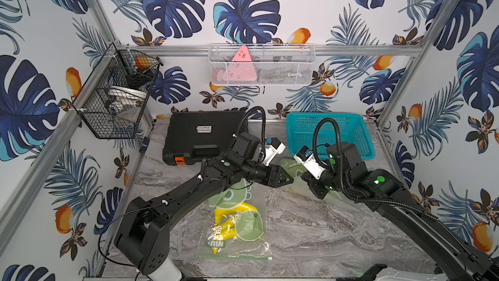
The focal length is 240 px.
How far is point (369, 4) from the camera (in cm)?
83.8
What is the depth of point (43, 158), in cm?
60.3
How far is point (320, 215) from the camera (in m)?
0.93
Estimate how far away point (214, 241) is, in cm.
83.3
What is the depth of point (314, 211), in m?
0.94
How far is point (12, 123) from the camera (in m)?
0.55
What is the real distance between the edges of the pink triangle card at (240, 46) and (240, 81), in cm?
13.1
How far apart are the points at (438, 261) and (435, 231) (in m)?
0.06
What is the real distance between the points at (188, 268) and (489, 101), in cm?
104.1
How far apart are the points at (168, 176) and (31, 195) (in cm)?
50.7
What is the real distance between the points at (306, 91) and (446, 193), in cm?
66.9
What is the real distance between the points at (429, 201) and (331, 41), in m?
0.72
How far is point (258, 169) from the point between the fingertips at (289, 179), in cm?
13.1
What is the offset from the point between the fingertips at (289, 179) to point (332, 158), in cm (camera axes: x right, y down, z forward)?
7.2, -7.6, -19.6
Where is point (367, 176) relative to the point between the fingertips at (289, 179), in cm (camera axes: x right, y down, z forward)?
13.8, -3.7, -23.3
